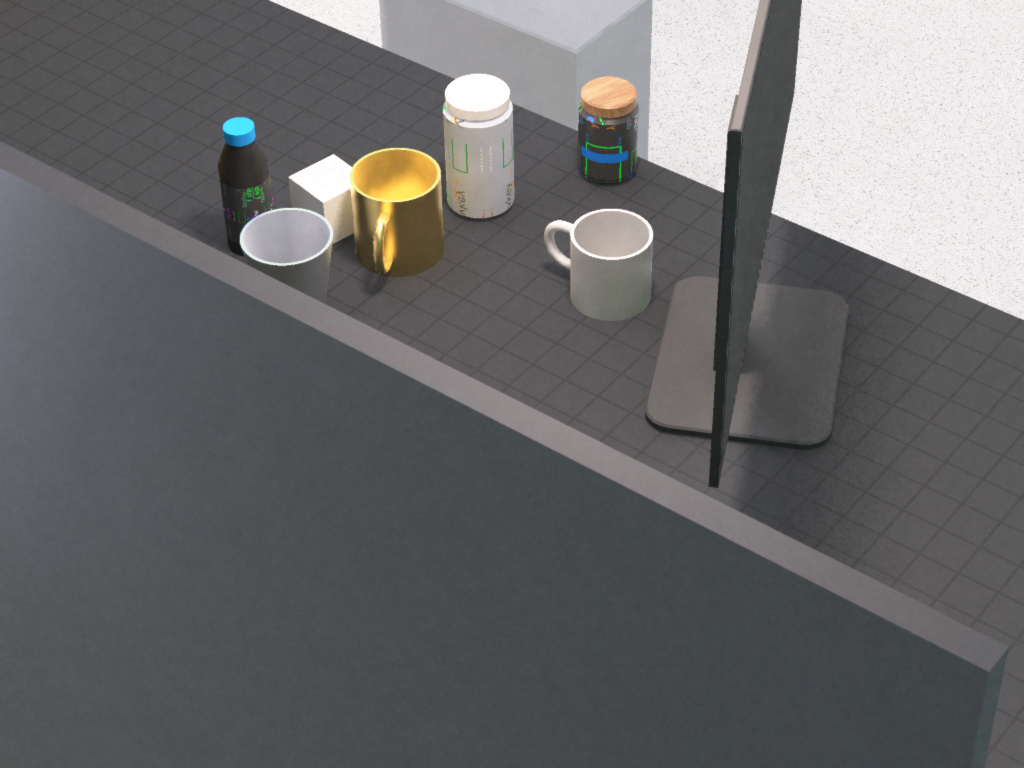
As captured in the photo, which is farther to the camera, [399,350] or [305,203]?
[305,203]

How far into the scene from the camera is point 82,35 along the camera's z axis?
2495 mm

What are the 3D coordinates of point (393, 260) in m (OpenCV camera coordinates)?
(-0.116, -0.121, 2.148)

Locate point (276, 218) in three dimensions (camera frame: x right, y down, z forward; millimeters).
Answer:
(-226, -159, 2108)

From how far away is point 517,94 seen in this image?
3.55 m

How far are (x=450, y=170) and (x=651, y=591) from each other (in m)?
1.06

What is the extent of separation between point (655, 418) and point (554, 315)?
0.18 meters

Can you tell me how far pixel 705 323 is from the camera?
2.09m

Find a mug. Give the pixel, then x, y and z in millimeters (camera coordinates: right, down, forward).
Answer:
[607,262], at (90, -114, 2059)

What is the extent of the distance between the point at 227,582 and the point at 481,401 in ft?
1.18

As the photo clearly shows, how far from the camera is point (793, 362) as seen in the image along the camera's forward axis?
204.2cm

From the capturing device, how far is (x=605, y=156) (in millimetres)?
2238

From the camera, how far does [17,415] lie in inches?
61.29

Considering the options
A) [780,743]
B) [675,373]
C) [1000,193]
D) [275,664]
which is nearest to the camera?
[780,743]

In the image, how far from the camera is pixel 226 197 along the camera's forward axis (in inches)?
84.55

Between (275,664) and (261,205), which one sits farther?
(261,205)

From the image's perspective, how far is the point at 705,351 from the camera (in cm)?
205.6

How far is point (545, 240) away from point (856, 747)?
3.414 feet
